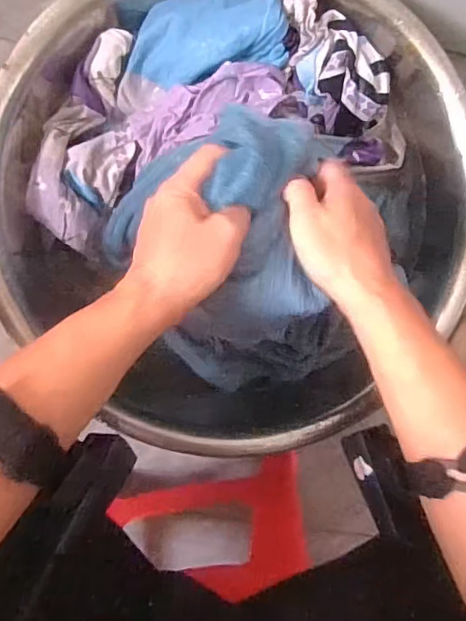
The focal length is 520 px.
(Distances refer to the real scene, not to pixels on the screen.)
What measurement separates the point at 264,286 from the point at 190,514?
48.3cm

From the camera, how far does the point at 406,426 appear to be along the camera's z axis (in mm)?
333

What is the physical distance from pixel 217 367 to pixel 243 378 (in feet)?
0.126

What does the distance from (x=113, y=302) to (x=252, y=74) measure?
1.203ft

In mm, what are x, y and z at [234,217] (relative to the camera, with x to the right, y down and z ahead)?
(1, -65, 349)

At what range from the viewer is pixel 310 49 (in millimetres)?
555

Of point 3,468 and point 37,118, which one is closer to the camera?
point 3,468

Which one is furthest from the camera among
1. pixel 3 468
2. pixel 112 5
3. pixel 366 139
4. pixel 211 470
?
pixel 211 470

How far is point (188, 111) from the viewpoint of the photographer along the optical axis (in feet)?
1.938

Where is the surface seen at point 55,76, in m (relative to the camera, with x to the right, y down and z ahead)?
(-0.201, -0.267, 0.567)

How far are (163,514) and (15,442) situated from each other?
1.658 feet

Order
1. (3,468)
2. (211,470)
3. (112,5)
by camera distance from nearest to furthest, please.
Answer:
(3,468), (112,5), (211,470)

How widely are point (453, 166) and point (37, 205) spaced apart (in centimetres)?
50.0

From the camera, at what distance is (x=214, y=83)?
0.569 metres

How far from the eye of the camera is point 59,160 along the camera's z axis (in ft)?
1.947

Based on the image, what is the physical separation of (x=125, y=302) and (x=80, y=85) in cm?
37.9

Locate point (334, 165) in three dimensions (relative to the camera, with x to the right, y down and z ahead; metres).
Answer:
(0.085, -0.121, 0.409)

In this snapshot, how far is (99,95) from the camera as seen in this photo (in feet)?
1.910

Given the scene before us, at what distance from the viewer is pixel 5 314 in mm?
574

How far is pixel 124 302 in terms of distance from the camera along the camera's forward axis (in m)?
0.325

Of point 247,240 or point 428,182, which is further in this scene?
point 428,182

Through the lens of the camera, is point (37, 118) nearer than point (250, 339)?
Yes

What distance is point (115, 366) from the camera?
1.059 ft
